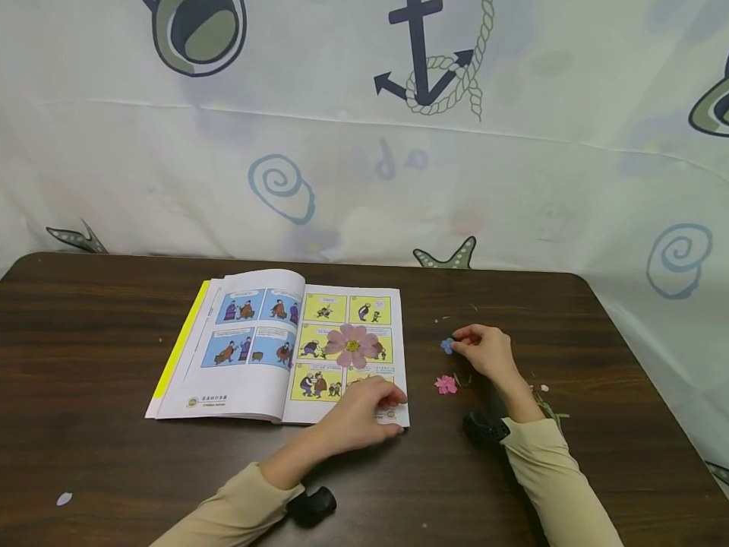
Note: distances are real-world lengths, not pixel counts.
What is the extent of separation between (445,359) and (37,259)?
0.689 m

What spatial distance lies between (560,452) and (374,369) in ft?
0.778

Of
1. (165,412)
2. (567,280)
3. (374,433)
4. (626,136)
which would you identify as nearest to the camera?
(374,433)

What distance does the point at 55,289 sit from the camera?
551 mm

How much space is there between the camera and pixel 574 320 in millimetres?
644

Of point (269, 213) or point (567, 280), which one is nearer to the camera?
point (269, 213)

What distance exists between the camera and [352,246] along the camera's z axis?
0.657 m

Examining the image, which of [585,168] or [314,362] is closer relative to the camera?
[314,362]

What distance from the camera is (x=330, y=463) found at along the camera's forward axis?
0.435m

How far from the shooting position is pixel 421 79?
0.466 metres

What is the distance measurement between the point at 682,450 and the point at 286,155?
0.716m

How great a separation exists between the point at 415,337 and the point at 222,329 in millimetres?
288

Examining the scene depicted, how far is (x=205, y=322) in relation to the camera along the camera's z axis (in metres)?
0.526

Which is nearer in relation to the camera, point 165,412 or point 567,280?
point 165,412

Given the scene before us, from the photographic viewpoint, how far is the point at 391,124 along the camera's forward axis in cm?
50.7

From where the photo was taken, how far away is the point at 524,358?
0.582 metres

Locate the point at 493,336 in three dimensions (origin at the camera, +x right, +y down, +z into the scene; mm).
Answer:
(177, 96, 504)

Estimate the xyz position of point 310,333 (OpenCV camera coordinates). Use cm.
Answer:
(-8.1, 9.9, 53.8)

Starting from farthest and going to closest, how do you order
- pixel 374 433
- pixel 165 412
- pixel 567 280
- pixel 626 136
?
pixel 567 280, pixel 626 136, pixel 165 412, pixel 374 433

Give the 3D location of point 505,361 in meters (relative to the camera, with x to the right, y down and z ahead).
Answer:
(0.183, 0.128, 0.478)

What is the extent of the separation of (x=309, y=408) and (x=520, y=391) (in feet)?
0.861

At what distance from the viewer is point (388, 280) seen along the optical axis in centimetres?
67.2

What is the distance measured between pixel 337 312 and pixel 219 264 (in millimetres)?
259
